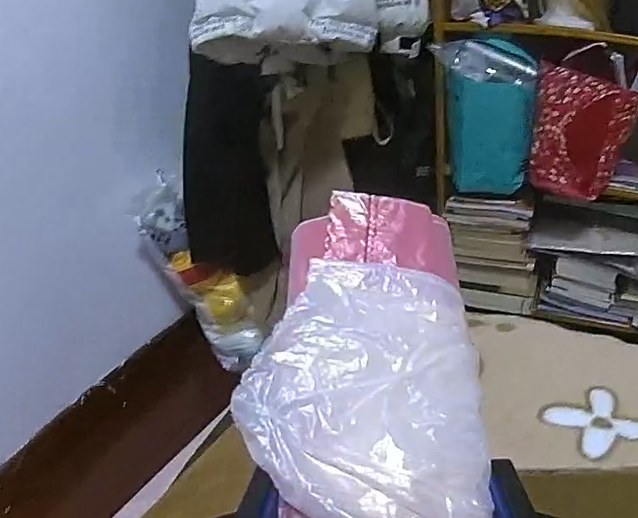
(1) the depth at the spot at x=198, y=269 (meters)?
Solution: 1.126 m
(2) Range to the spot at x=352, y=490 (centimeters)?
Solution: 9.0 cm
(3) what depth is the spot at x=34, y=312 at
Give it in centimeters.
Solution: 97.2 cm
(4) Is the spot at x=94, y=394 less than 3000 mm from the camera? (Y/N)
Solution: Y
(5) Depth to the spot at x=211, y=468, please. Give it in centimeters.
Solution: 42.8 cm
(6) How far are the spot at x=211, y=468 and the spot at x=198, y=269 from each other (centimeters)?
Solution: 73.5 cm
